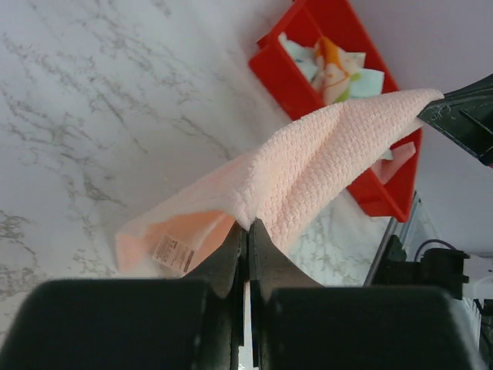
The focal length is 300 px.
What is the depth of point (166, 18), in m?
0.401
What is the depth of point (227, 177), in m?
0.160
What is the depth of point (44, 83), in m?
0.292
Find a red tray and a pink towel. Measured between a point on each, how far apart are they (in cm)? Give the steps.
Red tray: pixel (310, 19), depth ≈ 63.8 cm
Pink towel: pixel (280, 184), depth ≈ 17.2 cm
Gap in the image plane ≈ 37.1 cm
Depth gap = 63.8 - 17.2 = 46.6 cm
Distance = √(gap in the image plane² + depth gap²) = √(37.1² + 46.6²) = 59.6 cm
